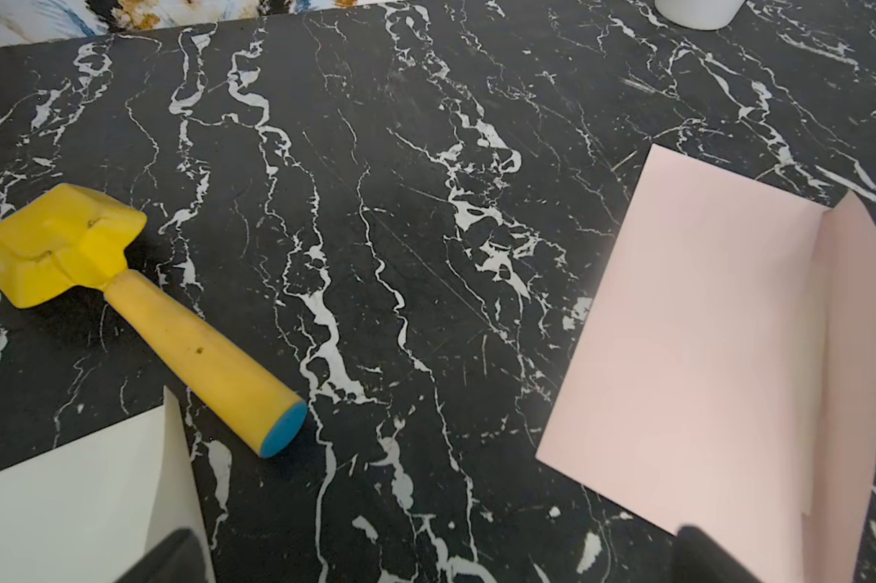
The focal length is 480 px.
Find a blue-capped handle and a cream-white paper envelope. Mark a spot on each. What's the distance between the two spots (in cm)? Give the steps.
Blue-capped handle: pixel (120, 294), depth ~ 20.9 cm
Cream-white paper envelope: pixel (9, 571), depth ~ 17.2 cm
Offset in the image plane ~ 9.3 cm
Depth offset = 20.9 - 17.2 = 3.7 cm
Distance = sqrt(offset in the image plane**2 + depth offset**2) = sqrt(9.3**2 + 3.7**2) = 10.0 cm
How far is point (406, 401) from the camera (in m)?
0.22
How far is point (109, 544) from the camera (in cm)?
17.7
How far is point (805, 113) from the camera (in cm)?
34.7
